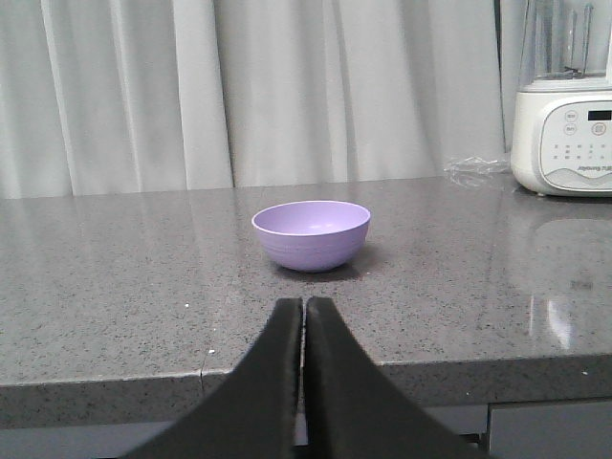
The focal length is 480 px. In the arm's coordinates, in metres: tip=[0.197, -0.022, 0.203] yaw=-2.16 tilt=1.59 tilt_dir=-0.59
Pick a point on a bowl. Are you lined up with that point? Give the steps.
Bowl: at (311, 236)
Spot straight below the gripper: below the image
Gap right in the image ≈ 0.002 m
Gap up in the image ≈ 0.332 m
Image right, in the arm's axes = (cos(yaw), sin(yaw)) = (cos(-2.16), sin(-2.16)) = (-0.556, -0.831)
Image up, in the arm's axes = (-sin(yaw), cos(yaw)) = (0.831, -0.556)
Move = gap right × image right + gap up × image up = 0.002 × (-0.556, -0.831) + 0.332 × (0.831, -0.556) = (0.275, -0.186) m
New position = tip + move = (0.197, -0.022) + (0.275, -0.186) = (0.472, -0.208) m
Length of the move = √(0.275² + (-0.186)²) = 0.332 m
Lined up (within 0.02 m)? 0.332 ≥ 0.02, so no
